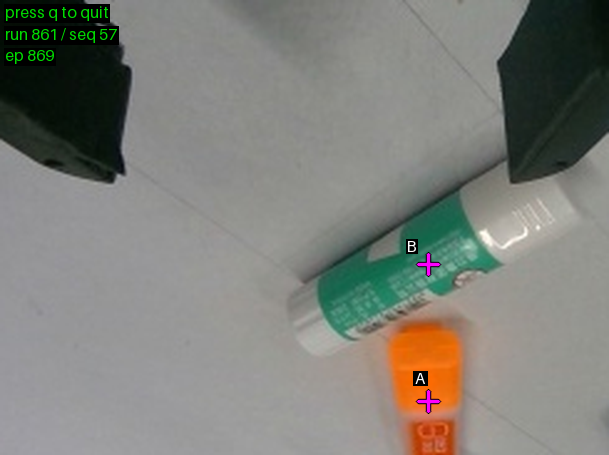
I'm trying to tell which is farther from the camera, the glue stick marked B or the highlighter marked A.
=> highlighter
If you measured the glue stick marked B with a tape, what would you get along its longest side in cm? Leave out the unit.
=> 9.5
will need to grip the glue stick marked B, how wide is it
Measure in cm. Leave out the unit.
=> 2.4
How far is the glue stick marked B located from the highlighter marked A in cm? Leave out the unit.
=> 8.1
